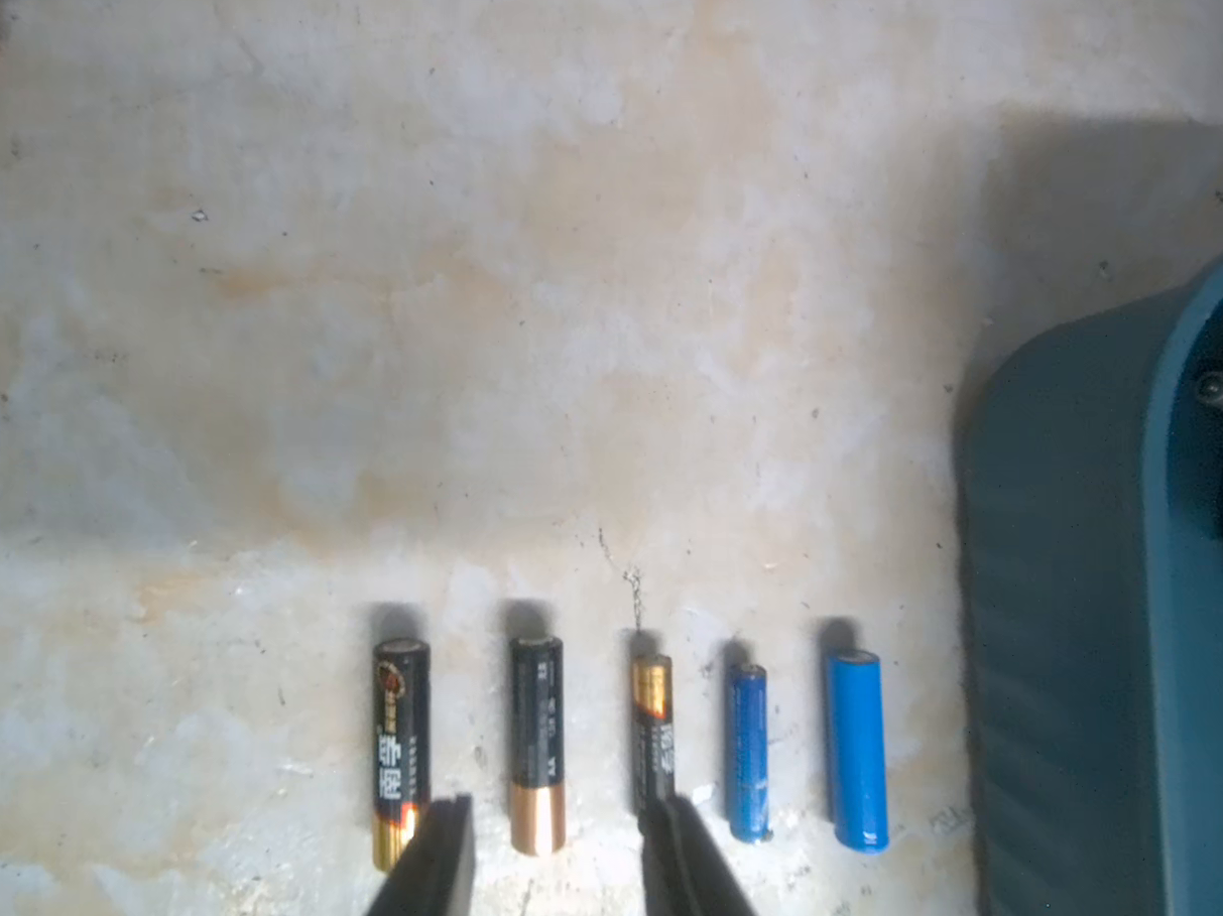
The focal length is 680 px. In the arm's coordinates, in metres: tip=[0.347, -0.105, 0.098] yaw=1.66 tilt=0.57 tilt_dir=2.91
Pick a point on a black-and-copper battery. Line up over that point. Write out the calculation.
Black-and-copper battery: pixel (537, 750)
Spot straight below the gripper: (521, 688)
Error right in the image ≈ 0.004 m
Error up in the image ≈ -0.014 m
Image right, in the arm's axes = (cos(yaw), sin(yaw)) = (cos(1.66), sin(1.66)) = (-0.089, 0.996)
Image up, in the arm's axes = (-sin(yaw), cos(yaw)) = (-0.996, -0.089)
Move = error right × image right + error up × image up = 0.004 × (-0.089, 0.996) + (-0.014) × (-0.996, -0.089) = (0.014, 0.005) m
Target = tip + move = (0.347, -0.105) + (0.014, 0.005) = (0.361, -0.100) m
Length of the move = √(0.014² + 0.005²) = 0.015 m
Already lined up (within 0.02 m)? 0.015 < 0.02, so yes
